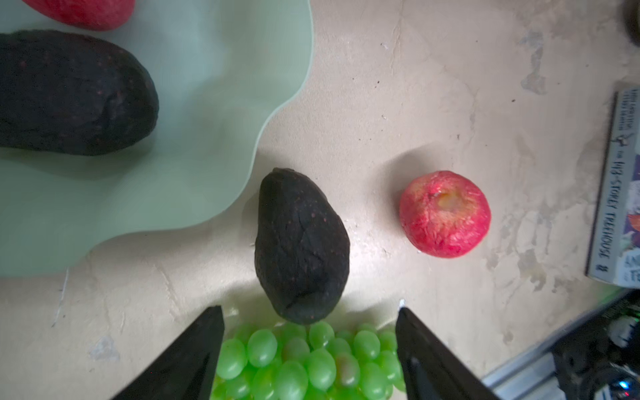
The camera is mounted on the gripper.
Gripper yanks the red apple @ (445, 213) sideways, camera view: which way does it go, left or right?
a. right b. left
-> b
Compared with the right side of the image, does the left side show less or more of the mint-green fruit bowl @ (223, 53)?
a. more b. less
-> a
